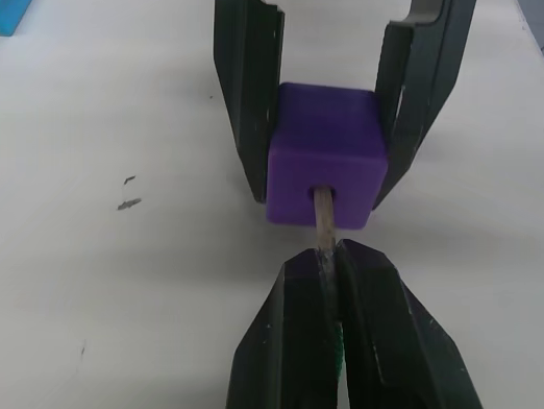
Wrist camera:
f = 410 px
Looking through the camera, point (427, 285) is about 4.6 inches away.
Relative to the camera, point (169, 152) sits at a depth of 5.7 inches.
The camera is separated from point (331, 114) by 4.1 inches.
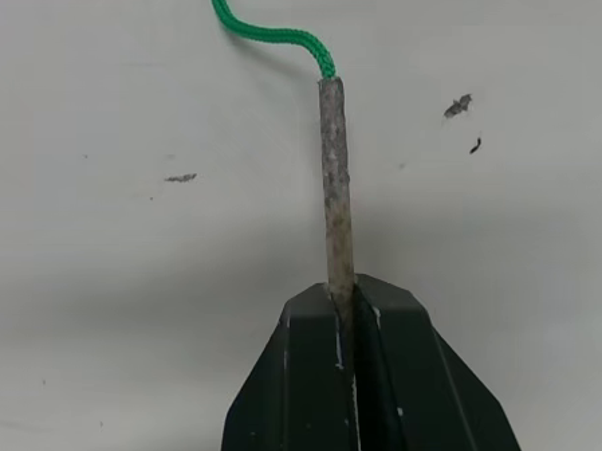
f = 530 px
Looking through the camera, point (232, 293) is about 4.1 inches away.
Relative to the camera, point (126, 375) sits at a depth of 3.9 inches.
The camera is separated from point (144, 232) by 4.2 inches.
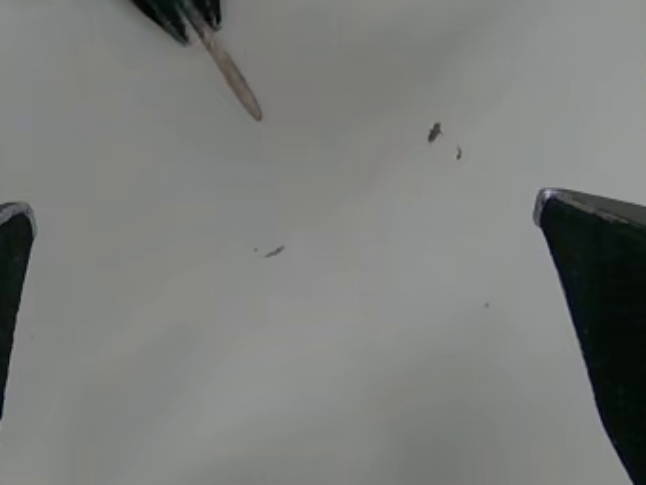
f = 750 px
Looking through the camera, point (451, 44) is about 9.6 inches away.
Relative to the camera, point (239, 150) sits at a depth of 8.6 inches.
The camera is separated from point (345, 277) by 8.2 inches.
